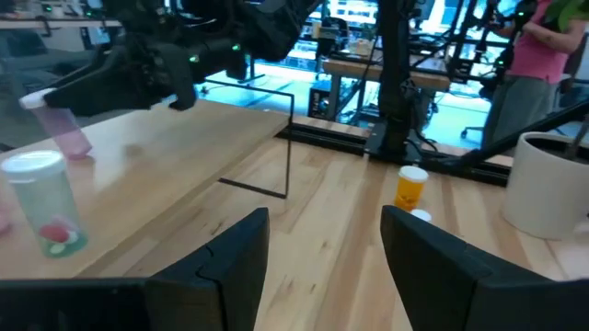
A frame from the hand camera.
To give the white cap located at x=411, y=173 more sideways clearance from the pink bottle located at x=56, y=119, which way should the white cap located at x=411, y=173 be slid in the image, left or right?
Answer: right
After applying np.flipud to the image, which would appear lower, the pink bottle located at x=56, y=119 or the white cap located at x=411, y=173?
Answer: the pink bottle
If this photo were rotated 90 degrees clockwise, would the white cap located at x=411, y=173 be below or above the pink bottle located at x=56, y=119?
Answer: below
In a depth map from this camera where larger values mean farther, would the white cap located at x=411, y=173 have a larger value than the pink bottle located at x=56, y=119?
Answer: yes
